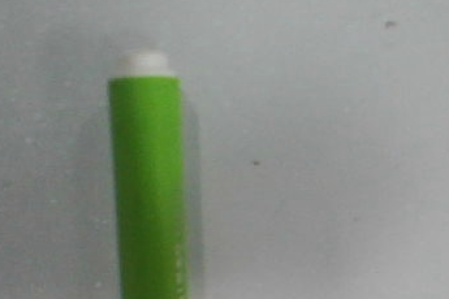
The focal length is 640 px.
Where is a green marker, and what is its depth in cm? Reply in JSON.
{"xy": [143, 91], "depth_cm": 13.3}
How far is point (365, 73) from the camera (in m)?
0.15
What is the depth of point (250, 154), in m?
0.15
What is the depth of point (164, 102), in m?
0.13
